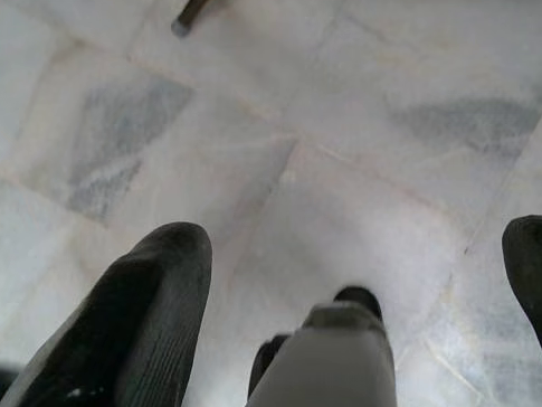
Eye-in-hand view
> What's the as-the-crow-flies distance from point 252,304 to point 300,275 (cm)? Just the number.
8.0
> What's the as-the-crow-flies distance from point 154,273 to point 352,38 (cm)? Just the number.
64.6
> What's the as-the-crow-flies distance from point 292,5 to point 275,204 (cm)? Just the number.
30.5
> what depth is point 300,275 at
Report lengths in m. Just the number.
0.625
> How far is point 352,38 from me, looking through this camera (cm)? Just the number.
65.0
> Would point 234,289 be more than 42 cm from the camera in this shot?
Yes
